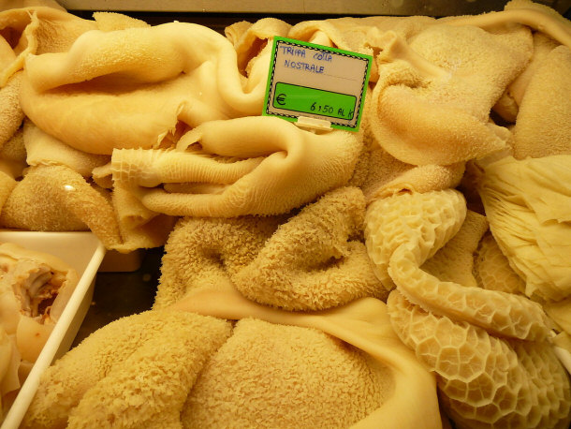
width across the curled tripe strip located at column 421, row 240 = 9.7 cm
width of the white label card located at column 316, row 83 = 9.6 cm
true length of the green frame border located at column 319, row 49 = 9.6 cm
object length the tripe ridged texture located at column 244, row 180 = 23.2 cm
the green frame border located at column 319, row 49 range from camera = 54.9 cm
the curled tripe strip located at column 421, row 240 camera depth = 50.5 cm
